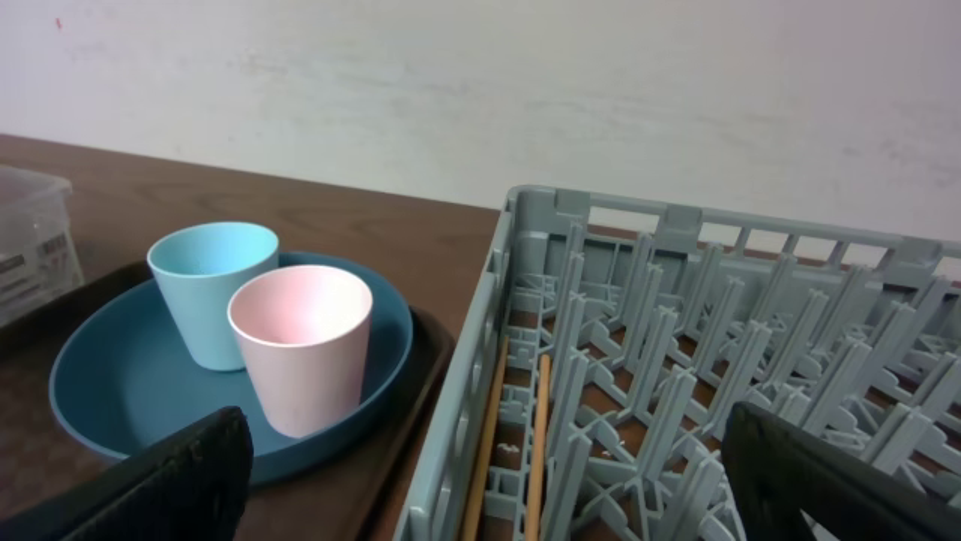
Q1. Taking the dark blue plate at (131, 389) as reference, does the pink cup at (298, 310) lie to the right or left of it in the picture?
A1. right

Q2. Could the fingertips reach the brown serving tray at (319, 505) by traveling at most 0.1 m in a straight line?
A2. no

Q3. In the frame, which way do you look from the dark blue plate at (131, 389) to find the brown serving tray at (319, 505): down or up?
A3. down

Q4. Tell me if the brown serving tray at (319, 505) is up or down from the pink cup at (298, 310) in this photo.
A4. down

